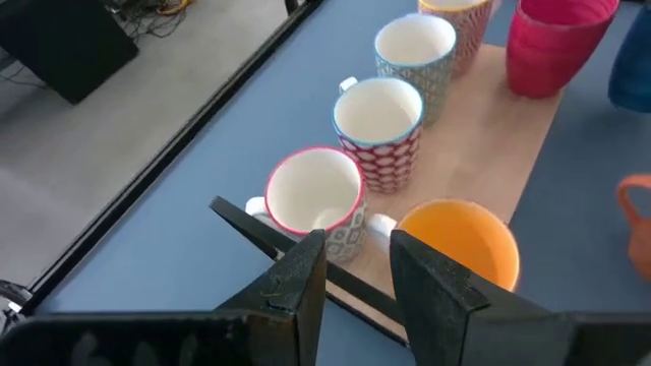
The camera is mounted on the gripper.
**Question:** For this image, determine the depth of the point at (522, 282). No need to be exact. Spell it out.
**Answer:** thirty-three centimetres

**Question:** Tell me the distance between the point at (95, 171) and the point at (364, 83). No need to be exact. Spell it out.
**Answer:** one hundred ninety-two centimetres

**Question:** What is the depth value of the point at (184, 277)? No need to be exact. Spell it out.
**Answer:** forty-two centimetres

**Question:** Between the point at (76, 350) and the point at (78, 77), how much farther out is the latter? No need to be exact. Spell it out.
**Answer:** one hundred ninety-seven centimetres

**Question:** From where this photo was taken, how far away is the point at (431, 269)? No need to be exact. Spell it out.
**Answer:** eight centimetres

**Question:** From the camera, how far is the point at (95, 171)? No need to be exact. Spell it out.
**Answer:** one hundred seventy-four centimetres

